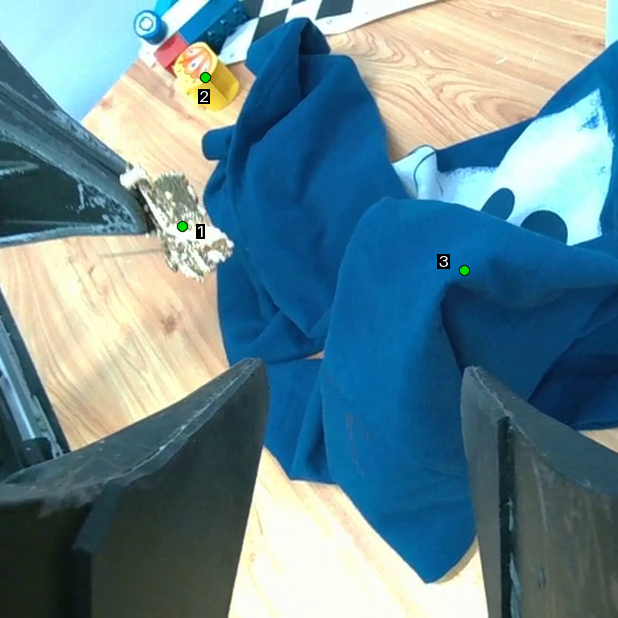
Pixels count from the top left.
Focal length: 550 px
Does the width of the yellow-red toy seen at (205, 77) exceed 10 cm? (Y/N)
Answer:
N
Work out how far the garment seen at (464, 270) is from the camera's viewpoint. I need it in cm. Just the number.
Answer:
17.8
